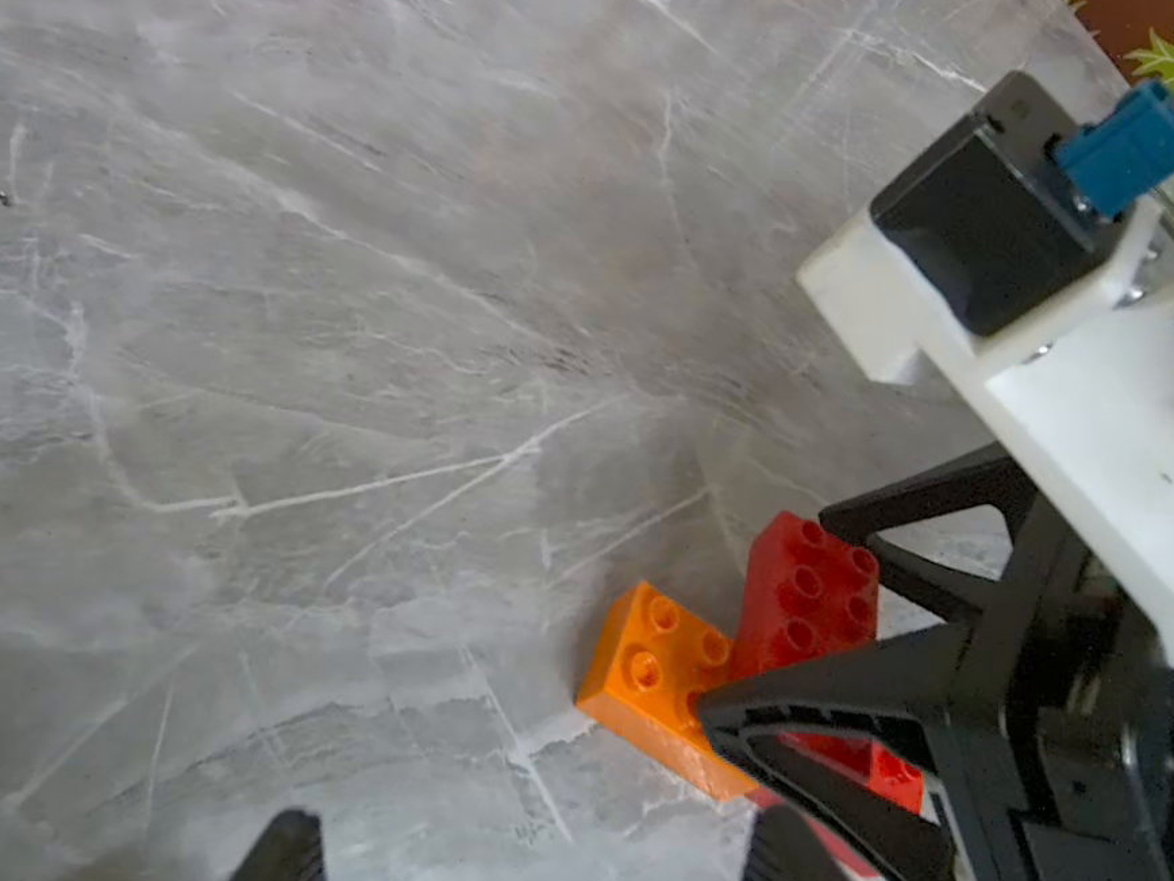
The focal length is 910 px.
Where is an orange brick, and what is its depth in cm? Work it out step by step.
Position in the image: (661, 658)
Edges: (647, 751), (724, 633)
Span in pixels = sqrt((724 - 647)^2 + (751 - 633)^2) = 141 px
Physical span ≈ 3.6 cm
Depth = focal length * physical span / span in pixels = 910 * 3.6 / 141 = 23.2 cm
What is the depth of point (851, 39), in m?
0.484
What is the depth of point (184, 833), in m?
0.199
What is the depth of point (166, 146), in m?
0.283
